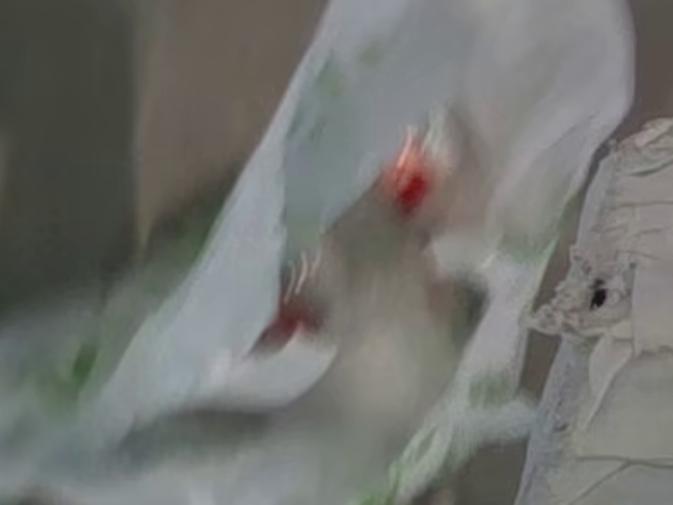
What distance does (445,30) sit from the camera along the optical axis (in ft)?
1.63

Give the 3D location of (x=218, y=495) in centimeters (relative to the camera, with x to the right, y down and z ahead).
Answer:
(-4.2, 9.5, 46.1)

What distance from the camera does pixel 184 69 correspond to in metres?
0.83

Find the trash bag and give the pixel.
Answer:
(292, 339)

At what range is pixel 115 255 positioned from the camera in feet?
2.70

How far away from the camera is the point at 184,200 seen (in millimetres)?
814

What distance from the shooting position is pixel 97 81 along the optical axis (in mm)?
839

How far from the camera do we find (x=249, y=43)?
0.82m

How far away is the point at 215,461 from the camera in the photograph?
0.48 metres

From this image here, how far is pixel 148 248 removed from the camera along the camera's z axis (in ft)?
2.72

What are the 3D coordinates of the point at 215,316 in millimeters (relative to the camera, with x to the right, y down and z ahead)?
(-42, 24, 441)
